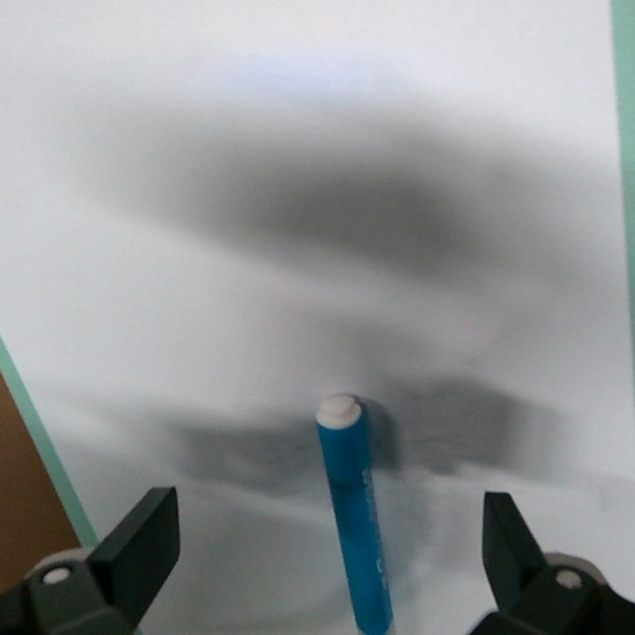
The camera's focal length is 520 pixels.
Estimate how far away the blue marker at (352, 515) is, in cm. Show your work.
Real size ≈ 1.5 cm
Edge pixels: (335, 518), (377, 512)
Apparent size = sqrt((377 - 335)^2 + (518 - 512)^2) = 42 px
Distance from the camera = focal length * real size / apparent size = 520 * 1.5 / 42 = 18.6 cm
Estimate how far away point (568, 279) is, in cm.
16.4
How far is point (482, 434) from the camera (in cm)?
18.3
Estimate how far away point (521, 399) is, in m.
0.178
